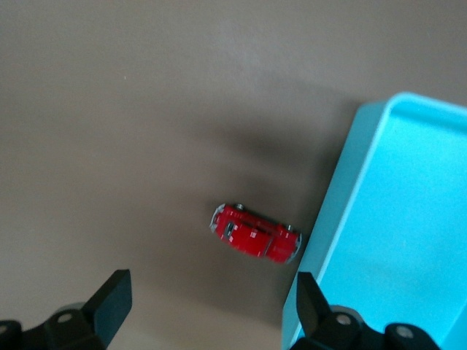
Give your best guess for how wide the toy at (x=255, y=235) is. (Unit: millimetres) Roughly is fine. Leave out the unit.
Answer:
52
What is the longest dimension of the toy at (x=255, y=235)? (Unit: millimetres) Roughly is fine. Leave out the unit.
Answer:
113
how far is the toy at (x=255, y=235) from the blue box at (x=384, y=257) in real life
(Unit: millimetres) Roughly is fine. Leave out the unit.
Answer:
176
